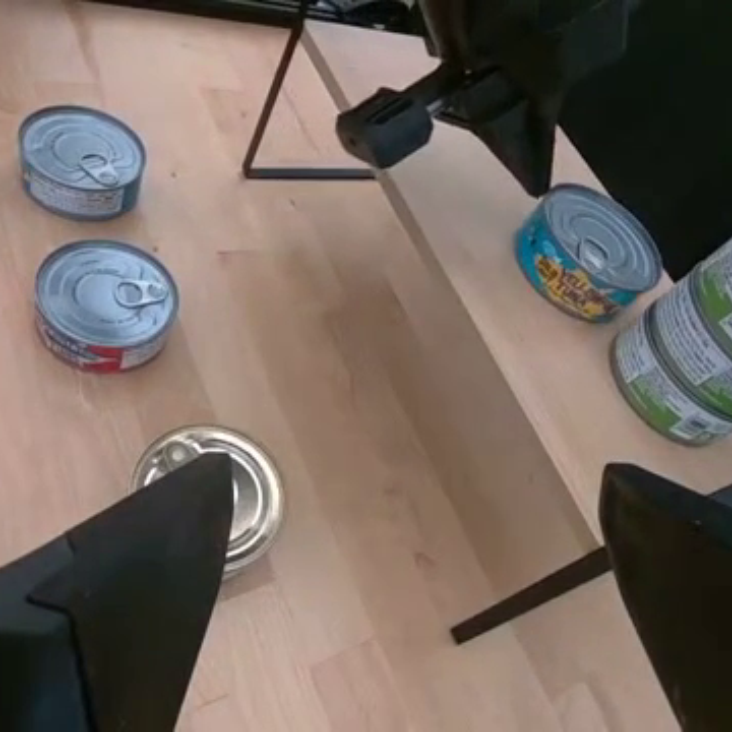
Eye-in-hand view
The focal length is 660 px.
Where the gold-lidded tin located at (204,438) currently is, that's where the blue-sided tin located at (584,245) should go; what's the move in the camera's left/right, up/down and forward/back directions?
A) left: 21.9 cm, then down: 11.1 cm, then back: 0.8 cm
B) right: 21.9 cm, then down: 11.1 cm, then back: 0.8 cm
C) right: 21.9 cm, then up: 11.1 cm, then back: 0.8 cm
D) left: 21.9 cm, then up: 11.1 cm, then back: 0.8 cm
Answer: A) left: 21.9 cm, then down: 11.1 cm, then back: 0.8 cm
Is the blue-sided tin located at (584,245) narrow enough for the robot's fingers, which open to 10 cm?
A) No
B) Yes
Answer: B) Yes
